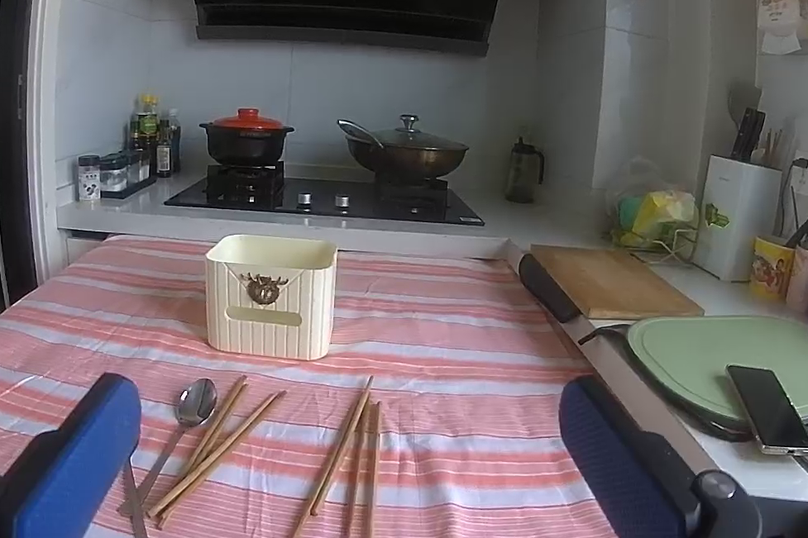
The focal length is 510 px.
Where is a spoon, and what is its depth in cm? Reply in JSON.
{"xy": [198, 402], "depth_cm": 50.3}
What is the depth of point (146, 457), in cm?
42.4
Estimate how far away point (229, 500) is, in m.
0.39
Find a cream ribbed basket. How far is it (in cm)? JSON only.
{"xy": [266, 286], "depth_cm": 61.5}
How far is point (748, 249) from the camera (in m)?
0.82
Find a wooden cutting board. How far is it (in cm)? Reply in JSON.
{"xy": [606, 282], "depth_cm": 75.5}
